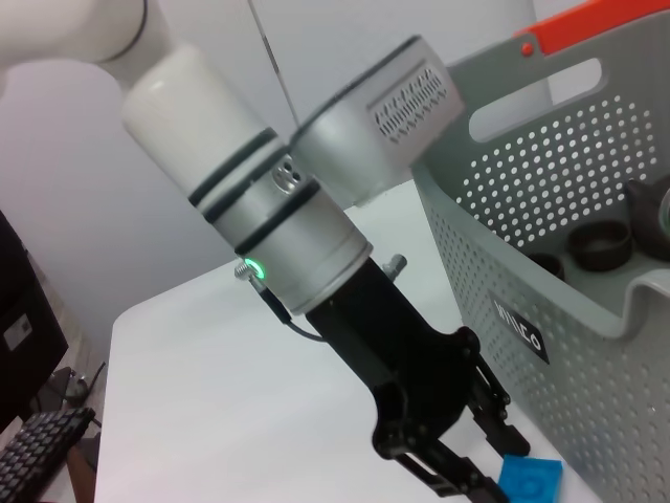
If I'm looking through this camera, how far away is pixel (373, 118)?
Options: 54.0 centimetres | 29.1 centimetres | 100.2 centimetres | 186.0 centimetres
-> 29.1 centimetres
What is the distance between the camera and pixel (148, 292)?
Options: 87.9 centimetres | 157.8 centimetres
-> 87.9 centimetres
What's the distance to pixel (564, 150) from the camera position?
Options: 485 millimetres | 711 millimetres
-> 485 millimetres
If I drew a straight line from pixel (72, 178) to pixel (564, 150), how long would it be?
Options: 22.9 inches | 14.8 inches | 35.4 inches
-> 22.9 inches
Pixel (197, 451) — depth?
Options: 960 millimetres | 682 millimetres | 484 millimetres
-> 484 millimetres
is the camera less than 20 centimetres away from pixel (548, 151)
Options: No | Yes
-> No
